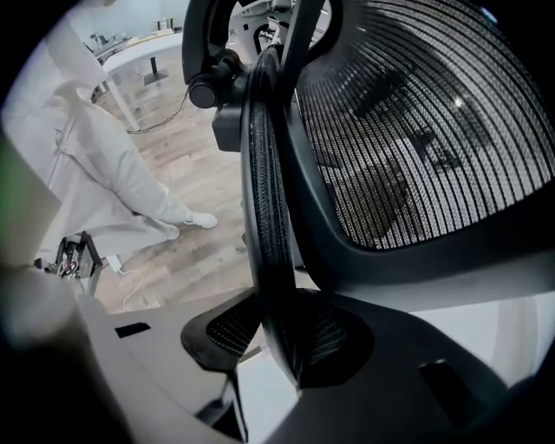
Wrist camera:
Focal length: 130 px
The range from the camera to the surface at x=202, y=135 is 38.1 in.
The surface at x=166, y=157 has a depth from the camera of 33.2 in.
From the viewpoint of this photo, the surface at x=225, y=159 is 39.8 in away.
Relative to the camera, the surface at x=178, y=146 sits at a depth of 34.9 in.
